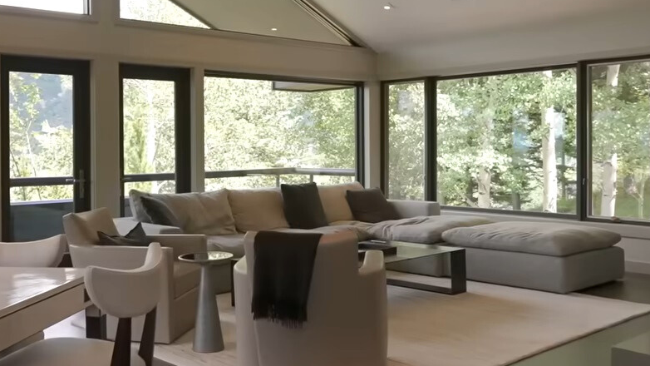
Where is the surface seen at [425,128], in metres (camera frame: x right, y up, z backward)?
(1.16, 0.66, -9.43)

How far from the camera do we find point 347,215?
320 inches

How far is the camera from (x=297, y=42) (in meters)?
8.86

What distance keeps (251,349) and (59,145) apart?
3623 millimetres

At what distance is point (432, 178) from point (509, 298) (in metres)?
3.23

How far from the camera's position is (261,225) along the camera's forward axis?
7382 millimetres

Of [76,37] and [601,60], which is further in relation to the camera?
[601,60]

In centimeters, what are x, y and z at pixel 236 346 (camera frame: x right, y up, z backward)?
(-54, -95, -460)

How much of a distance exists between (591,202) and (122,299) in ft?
21.6

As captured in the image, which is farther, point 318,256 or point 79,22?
point 79,22

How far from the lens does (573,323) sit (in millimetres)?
5553

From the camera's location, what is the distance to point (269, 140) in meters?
8.79

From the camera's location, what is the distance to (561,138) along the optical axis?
841 cm

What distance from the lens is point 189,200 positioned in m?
6.84

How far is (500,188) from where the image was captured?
349 inches

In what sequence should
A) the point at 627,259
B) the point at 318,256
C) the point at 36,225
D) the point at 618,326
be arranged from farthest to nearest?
the point at 627,259 → the point at 36,225 → the point at 618,326 → the point at 318,256

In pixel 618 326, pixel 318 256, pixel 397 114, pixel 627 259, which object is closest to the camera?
pixel 318 256

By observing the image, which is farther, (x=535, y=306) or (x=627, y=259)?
(x=627, y=259)

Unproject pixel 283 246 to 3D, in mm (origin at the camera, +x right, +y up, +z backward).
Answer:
(-224, -314, -3928)

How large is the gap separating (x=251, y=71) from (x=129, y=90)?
153 cm

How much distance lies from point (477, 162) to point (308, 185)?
7.50 feet

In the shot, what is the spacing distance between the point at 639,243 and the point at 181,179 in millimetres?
4483

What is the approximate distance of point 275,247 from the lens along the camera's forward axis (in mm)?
3939
